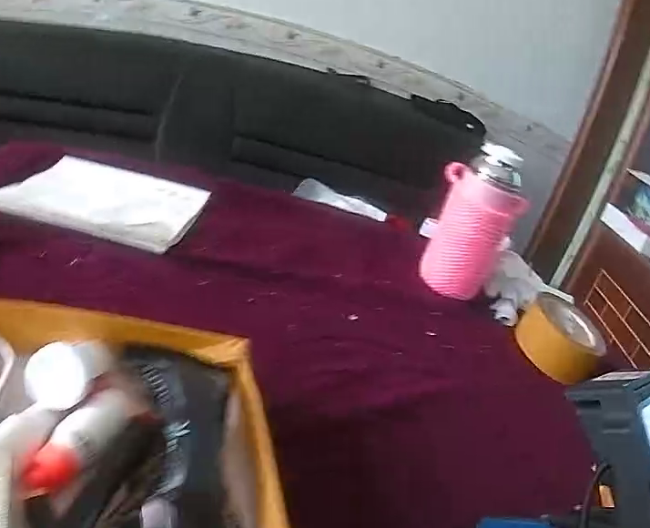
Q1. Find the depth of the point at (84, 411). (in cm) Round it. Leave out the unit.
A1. 25

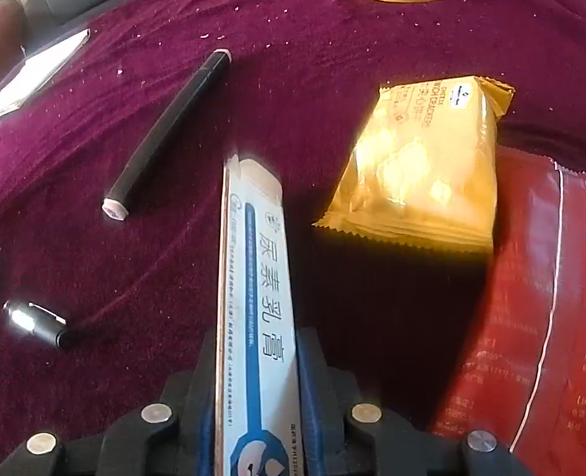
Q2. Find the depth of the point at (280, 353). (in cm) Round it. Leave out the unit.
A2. 10

